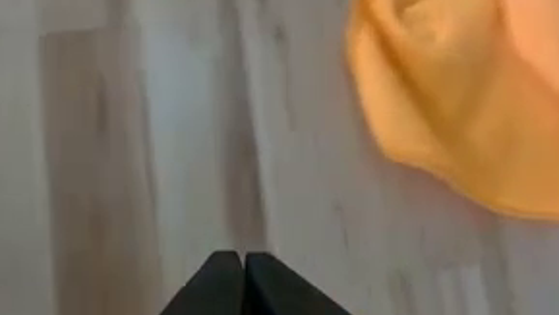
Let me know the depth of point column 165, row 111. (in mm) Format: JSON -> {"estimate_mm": 262}
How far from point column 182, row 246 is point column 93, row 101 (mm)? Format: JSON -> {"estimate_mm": 72}
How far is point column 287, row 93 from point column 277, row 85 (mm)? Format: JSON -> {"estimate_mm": 5}
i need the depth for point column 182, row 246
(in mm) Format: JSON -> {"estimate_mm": 253}
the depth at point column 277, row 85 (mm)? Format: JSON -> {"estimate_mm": 273}
